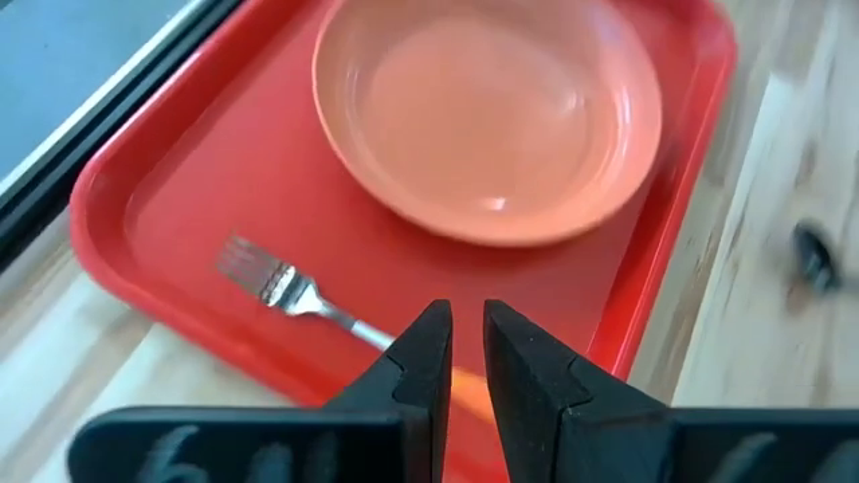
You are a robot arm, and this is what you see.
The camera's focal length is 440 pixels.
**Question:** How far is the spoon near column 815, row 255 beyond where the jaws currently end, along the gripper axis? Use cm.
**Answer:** ~20.7 centimeters.

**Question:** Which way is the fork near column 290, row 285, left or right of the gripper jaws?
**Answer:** Left.

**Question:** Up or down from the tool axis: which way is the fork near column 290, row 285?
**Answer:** Down.

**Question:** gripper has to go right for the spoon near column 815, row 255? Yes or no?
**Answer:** Yes.

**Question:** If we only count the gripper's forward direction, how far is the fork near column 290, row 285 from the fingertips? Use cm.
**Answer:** ~15.0 centimeters.

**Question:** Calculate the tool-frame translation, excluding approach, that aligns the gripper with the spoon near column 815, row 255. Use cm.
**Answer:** 27.9 centimeters to the right, 6.3 centimeters down.

